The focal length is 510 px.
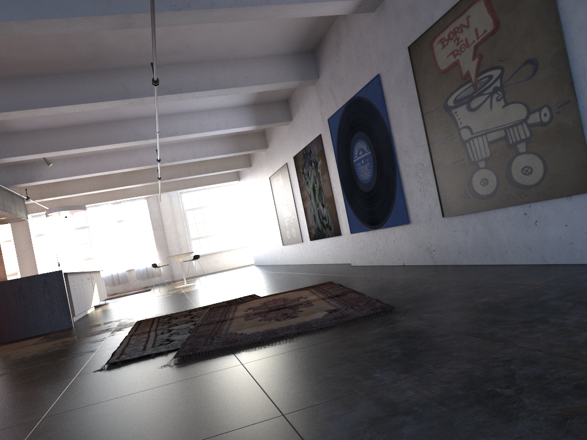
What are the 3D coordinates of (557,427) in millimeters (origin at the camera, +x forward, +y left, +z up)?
(1444, -690, -559)

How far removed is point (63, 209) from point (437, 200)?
10.9 meters

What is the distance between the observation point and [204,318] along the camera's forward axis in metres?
5.58

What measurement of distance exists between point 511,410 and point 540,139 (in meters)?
3.37

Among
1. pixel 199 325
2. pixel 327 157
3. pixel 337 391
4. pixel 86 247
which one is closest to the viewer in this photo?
pixel 337 391

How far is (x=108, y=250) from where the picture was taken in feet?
70.0

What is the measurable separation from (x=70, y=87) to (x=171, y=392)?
22.6 feet

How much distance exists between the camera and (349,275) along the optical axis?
746 cm

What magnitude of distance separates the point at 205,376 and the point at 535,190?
3.32 meters

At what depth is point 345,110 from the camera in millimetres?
8341

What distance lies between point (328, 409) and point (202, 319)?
3767 mm

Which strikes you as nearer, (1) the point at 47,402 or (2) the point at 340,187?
(1) the point at 47,402

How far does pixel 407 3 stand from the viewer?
6.02m

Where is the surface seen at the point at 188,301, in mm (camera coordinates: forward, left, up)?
(8781, 2193, -1221)

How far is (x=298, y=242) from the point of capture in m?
13.5

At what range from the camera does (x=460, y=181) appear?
18.5 ft

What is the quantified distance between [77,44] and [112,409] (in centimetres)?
613

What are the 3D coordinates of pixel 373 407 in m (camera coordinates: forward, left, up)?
(1.90, -0.22, -0.66)

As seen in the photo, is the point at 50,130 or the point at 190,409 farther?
the point at 50,130

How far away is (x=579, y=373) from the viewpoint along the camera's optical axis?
182cm

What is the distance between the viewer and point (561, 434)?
1.40 metres

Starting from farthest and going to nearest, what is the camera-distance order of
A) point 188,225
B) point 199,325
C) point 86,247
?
point 188,225, point 86,247, point 199,325

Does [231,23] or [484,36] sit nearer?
[484,36]
